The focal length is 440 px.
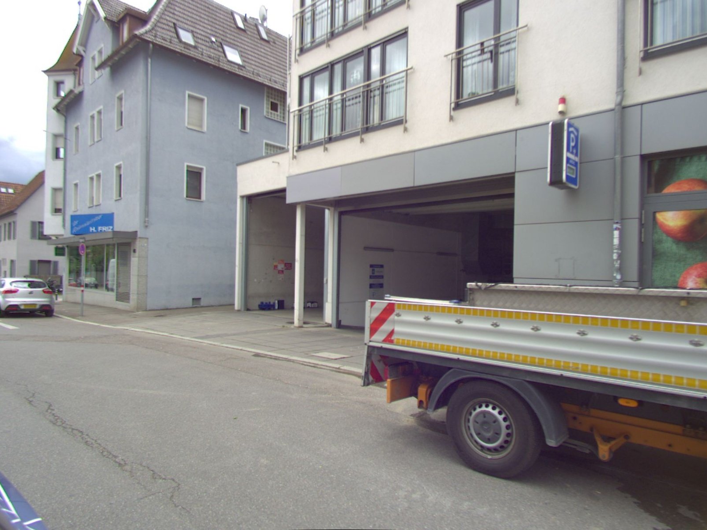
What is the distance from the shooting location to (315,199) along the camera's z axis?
12.1 meters

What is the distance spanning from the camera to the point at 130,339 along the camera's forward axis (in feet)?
36.0

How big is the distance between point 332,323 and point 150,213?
9.61m

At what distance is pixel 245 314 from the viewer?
54.7 feet

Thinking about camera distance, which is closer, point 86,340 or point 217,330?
point 86,340

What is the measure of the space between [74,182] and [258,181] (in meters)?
14.1

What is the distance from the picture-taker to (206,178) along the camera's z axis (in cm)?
1985

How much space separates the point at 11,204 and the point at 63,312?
33.1 meters

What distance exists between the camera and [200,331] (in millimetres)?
12052

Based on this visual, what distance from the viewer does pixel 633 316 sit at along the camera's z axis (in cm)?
278

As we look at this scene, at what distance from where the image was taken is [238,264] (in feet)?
57.8

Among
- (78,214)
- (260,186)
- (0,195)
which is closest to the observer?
(260,186)

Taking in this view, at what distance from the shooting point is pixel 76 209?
24.2m

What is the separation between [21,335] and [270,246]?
9319 mm

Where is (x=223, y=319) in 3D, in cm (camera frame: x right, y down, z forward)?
(-440, 179, 1485)

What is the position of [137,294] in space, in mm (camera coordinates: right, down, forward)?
(-8759, 1156, 17707)

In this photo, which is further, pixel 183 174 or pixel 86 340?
pixel 183 174

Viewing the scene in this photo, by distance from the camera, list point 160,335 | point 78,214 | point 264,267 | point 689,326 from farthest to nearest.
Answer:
point 78,214 → point 264,267 → point 160,335 → point 689,326

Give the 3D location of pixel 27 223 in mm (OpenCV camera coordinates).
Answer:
(-26710, -3326, 35600)

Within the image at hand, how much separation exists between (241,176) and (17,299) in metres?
9.16

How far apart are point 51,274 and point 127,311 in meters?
24.6

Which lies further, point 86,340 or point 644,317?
point 86,340

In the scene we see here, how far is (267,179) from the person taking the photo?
1632 centimetres
